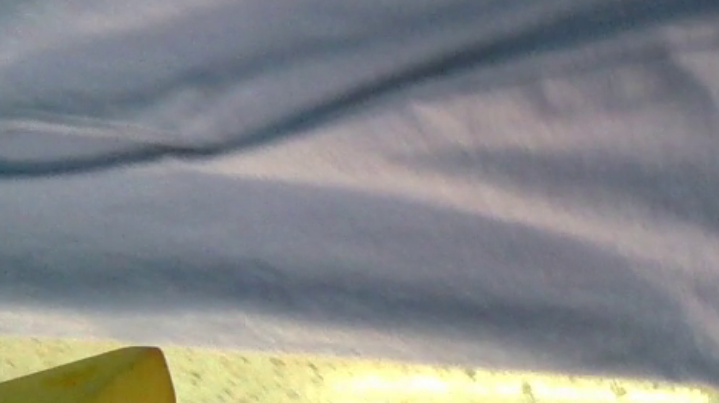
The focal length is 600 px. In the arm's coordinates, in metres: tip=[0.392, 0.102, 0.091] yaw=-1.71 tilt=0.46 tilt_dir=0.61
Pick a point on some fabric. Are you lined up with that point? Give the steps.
Fabric: pixel (499, 72)
Going straight down, the gripper lands at: (545, 244)
Error right in the image: about -0.013 m
Error up in the image: about 0.047 m
Image right, in the arm's axes = (cos(yaw), sin(yaw)) = (cos(-1.71), sin(-1.71)) = (-0.139, -0.990)
Image up, in the arm's axes = (-sin(yaw), cos(yaw)) = (0.990, -0.139)
Move = error right * image right + error up * image up = -0.013 * (-0.139, -0.990) + 0.047 * (0.990, -0.139) = (0.048, 0.006) m
Target = tip + move = (0.392, 0.102) + (0.048, 0.006) = (0.440, 0.108) m
Length of the move = sqrt(0.048^2 + 0.006^2) = 0.048 m
Lined up (within 0.02 m)? 0.048 >= 0.02, so no
